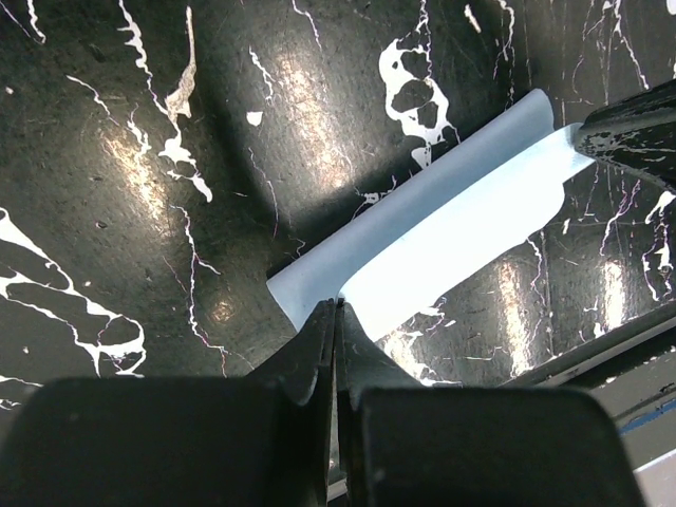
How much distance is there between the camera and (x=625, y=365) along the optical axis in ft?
0.920

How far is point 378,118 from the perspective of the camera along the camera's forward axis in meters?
0.163

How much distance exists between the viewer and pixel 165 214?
157 mm

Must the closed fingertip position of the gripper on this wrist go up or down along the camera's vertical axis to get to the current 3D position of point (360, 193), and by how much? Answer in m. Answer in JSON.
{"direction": "up", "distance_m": 0.046}

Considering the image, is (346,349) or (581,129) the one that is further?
(581,129)

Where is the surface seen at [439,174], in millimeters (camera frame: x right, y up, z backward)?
(43, 35, -175)

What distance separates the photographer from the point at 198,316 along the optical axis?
179mm

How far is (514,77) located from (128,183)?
0.521ft

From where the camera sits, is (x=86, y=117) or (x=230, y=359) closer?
(x=86, y=117)

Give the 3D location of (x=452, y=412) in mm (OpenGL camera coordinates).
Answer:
(9, -12, -32)

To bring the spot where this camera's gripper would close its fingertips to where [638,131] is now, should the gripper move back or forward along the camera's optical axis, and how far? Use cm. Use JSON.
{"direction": "back", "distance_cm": 2.2}

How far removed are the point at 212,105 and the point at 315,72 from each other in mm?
39

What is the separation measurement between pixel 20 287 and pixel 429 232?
0.160 metres

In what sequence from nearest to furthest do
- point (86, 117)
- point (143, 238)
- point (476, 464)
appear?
point (476, 464)
point (86, 117)
point (143, 238)

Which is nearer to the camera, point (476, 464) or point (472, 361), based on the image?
point (476, 464)

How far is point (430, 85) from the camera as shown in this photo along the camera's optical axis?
16.2cm

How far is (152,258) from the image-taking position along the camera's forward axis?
16.3 cm

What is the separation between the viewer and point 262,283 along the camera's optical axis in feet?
0.592

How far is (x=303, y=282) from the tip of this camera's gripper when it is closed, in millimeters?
32

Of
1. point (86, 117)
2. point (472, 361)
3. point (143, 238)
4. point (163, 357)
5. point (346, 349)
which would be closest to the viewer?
point (346, 349)

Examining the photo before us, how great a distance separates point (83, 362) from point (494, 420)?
0.190 metres

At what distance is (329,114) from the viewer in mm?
157

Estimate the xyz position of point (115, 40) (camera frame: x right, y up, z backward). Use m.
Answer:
(-0.072, 0.069, -0.131)

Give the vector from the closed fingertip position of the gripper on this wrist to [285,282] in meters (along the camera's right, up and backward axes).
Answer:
(-0.021, 0.008, -0.028)

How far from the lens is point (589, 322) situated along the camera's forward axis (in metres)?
0.249

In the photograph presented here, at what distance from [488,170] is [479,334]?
3.81 inches
